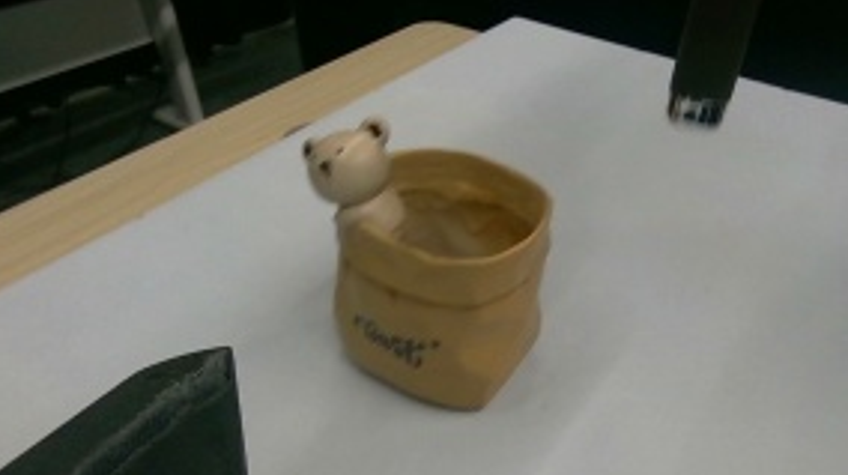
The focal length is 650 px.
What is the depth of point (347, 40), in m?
1.50
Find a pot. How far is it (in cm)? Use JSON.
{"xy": [446, 276], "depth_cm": 21.3}
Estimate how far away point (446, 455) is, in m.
0.25
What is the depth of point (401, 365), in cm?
24.8
